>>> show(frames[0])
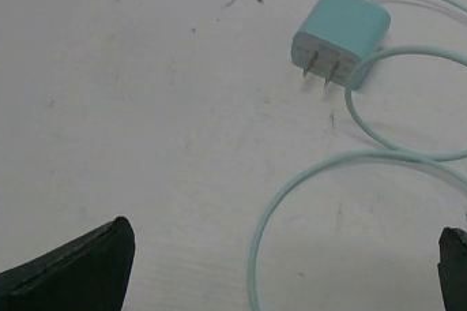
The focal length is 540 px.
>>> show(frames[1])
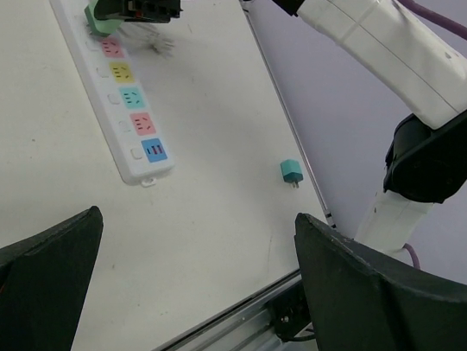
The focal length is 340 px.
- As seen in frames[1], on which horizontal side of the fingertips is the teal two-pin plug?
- left
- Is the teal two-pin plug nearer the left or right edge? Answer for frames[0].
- right
